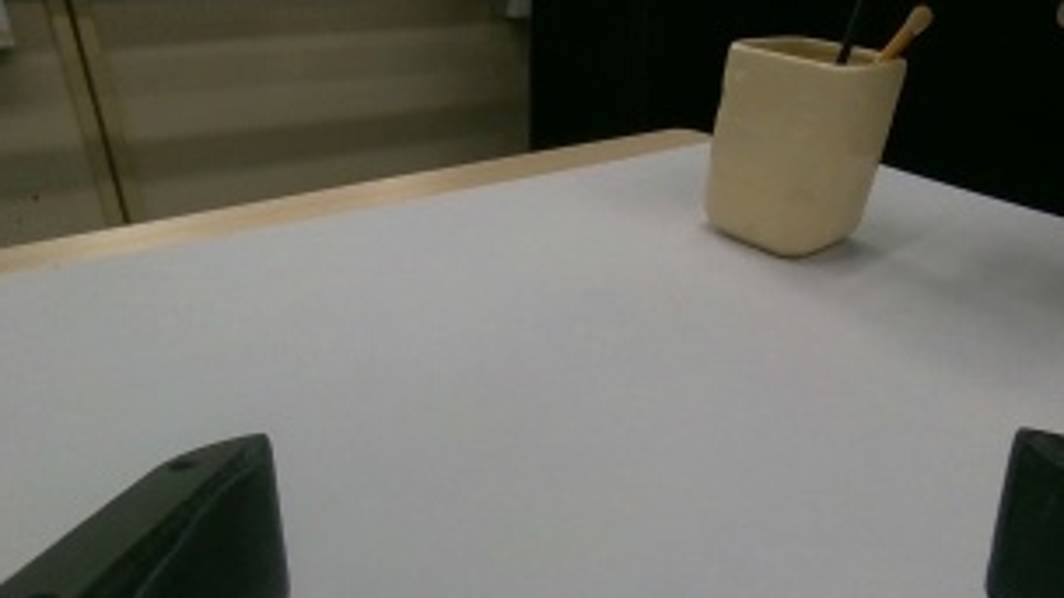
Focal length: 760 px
[request] Does the cup span more than 5 centimeters in width?
a) Yes
b) No
[reply] a) Yes
[request] In the camera's frame, what displacement brings the cup near (803, 117) to where the wooden stick near (901, 40) is? Give left/right, up/down and forward/back.
a) 6.1 centimeters to the right, 5.1 centimeters up, 1.6 centimeters forward
b) 6.1 centimeters to the left, 5.1 centimeters down, 1.6 centimeters forward
c) 6.1 centimeters to the left, 5.1 centimeters up, 1.6 centimeters forward
d) 6.1 centimeters to the right, 5.1 centimeters down, 1.6 centimeters forward
[reply] a) 6.1 centimeters to the right, 5.1 centimeters up, 1.6 centimeters forward
